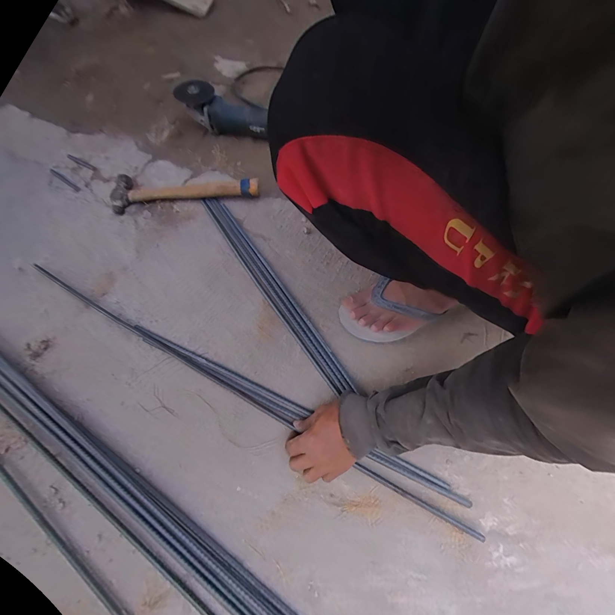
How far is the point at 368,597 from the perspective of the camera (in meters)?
0.390

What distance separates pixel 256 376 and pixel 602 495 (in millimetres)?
557

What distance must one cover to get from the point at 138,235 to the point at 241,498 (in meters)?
0.581

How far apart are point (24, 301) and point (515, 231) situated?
858mm

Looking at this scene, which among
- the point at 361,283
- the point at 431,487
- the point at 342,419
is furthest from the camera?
the point at 361,283

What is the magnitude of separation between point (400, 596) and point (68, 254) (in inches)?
35.02

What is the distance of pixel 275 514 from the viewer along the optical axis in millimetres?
435

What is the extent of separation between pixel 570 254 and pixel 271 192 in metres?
0.595

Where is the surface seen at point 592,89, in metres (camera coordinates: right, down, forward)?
(0.139, -0.106, 0.141)

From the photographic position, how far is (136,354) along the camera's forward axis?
544mm

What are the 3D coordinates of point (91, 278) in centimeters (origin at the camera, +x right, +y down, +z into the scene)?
(-45.3, -6.1, 60.7)

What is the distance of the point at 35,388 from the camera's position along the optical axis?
1.697 feet

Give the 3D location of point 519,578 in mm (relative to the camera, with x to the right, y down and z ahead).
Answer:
(289, 369, 394)

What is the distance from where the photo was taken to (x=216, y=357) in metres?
0.532

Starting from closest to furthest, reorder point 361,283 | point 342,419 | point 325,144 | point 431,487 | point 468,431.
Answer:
1. point 325,144
2. point 468,431
3. point 342,419
4. point 431,487
5. point 361,283

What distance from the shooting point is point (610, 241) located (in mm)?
146

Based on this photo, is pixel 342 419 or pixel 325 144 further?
pixel 342 419

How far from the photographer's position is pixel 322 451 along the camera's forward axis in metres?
0.385

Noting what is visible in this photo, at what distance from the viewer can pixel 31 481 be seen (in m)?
0.469

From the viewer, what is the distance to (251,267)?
1.957 feet

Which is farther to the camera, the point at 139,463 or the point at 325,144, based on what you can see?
the point at 139,463

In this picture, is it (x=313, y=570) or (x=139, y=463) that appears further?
(x=139, y=463)

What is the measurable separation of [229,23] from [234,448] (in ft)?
4.701
